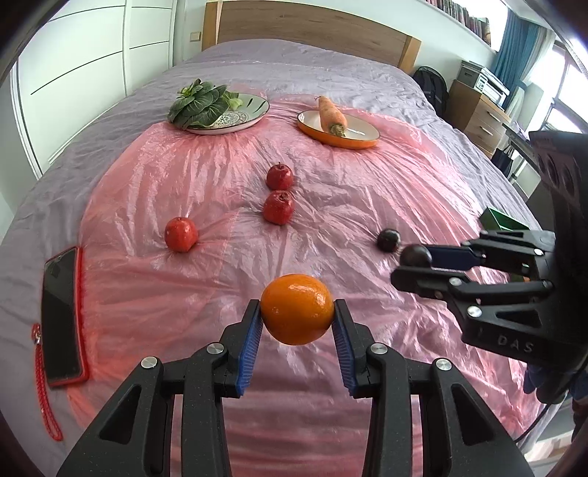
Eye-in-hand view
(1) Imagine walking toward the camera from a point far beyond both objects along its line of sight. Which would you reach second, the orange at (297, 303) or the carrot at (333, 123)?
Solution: the orange
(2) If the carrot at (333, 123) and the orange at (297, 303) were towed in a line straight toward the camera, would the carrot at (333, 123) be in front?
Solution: no
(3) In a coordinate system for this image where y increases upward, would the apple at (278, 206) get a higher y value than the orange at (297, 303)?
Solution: yes
